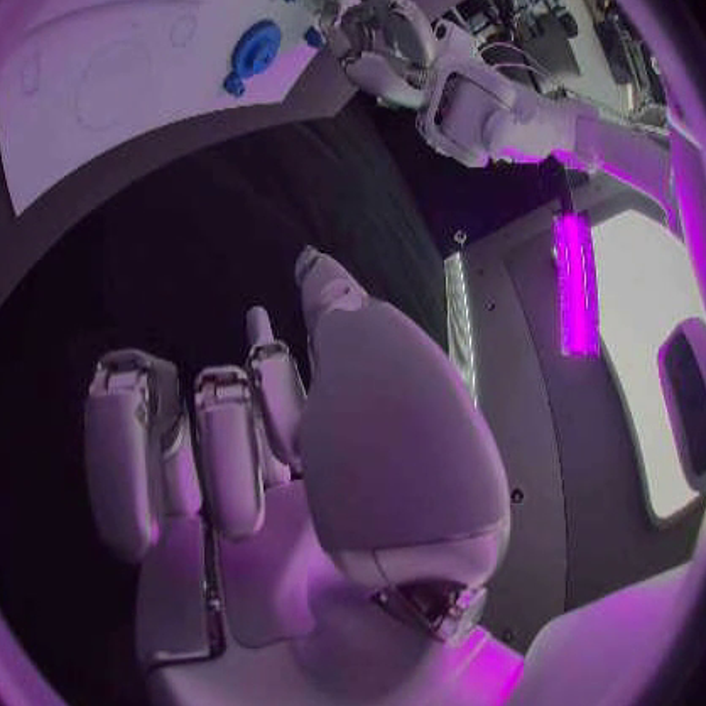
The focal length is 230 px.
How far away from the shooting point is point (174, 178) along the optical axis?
0.193 metres

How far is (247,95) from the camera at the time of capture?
20.1cm

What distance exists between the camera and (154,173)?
17.0 cm

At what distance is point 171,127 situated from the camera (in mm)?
145

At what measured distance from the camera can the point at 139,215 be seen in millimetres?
159

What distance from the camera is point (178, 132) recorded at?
0.160 meters
